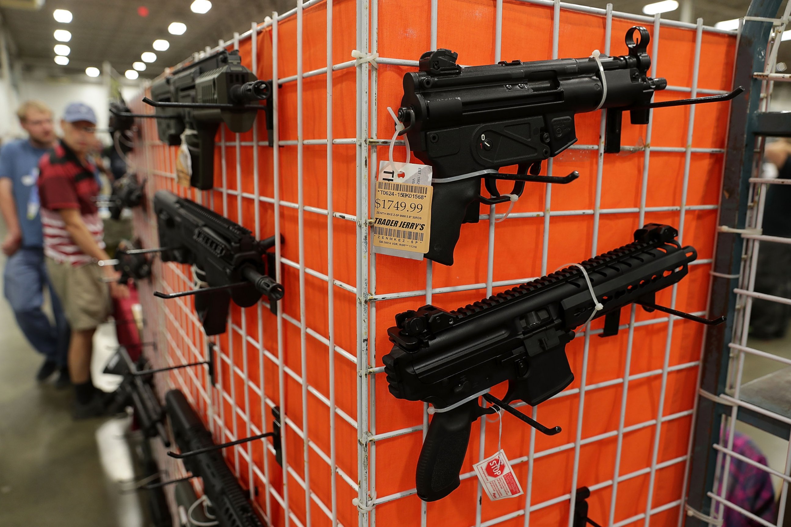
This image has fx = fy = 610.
Going by actual dimensions, which is the bigger object here, the red and white striped polo shirt near (66, 195) or the man wearing cap near (76, 247)?
Answer: The man wearing cap.
How long would a straight line from the red and white striped polo shirt near (66, 195) to the man wearing cap near (76, 247) be?
Answer: 0.35 m.
